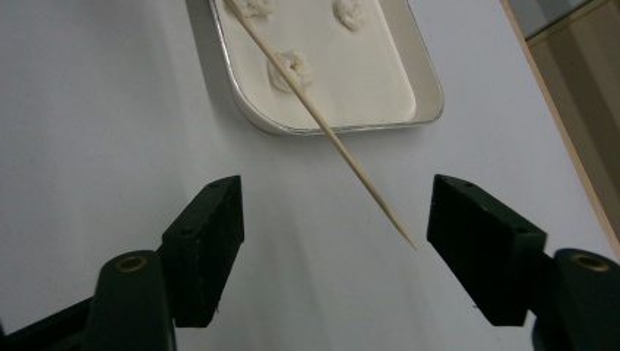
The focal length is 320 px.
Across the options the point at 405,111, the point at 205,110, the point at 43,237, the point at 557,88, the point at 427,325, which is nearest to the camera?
the point at 43,237

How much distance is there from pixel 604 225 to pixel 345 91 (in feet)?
1.148

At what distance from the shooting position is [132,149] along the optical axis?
122 mm

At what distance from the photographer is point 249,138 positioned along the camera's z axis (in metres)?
0.150

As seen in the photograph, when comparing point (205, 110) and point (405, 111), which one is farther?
point (405, 111)

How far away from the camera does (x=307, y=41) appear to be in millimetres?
186

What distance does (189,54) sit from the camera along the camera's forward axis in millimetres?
147

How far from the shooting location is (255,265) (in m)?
0.133

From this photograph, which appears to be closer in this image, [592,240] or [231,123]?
[231,123]

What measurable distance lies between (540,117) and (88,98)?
397 millimetres

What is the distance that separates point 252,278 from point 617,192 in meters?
1.520

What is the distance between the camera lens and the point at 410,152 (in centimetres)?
20.8

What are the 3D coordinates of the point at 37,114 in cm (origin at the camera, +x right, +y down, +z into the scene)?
(-9.5, -2.1, 11.0)

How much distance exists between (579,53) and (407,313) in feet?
4.742

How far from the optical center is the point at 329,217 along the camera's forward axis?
159 mm

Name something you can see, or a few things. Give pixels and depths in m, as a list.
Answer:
- skewer (322, 125): 0.151 m

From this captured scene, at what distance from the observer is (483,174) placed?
0.803ft

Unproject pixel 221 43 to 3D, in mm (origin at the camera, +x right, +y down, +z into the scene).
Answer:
(-38, -58, 137)
